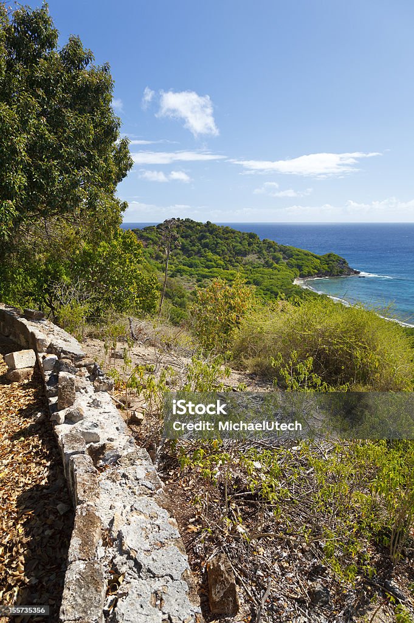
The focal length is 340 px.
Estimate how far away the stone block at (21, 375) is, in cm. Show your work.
Endpoints: (5, 376), (33, 373)
True span ≈ 32.5 cm
Apparent span = √((33 − 5)² + (376 − 373)²) = 28 px
Distance from the camera = focal length × true span / apparent span = 340 × 32.5 / 28 = 394.6 cm
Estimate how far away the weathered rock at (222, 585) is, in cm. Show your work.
Endpoints: (218, 554), (225, 617)
True span ≈ 36.0 cm
Apparent span = √((225 − 218)² + (617 − 554)²) = 63 px
Distance from the camera = focal length × true span / apparent span = 340 × 36.0 / 63 = 194.3 cm
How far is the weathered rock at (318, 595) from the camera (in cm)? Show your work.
Endpoints: (316, 581), (316, 605)
True span ≈ 15.4 cm
Apparent span = 605 − 581 = 24 px
Distance from the camera = focal length × true span / apparent span = 340 × 15.4 / 24 = 218.2 cm
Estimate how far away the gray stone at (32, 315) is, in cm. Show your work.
Endpoints: (23, 313), (44, 317)
True span ≈ 37.5 cm
Apparent span = √((44 − 23)² + (317 − 313)²) = 21 px
Distance from the camera = focal length × true span / apparent span = 340 × 37.5 / 21 = 607.1 cm
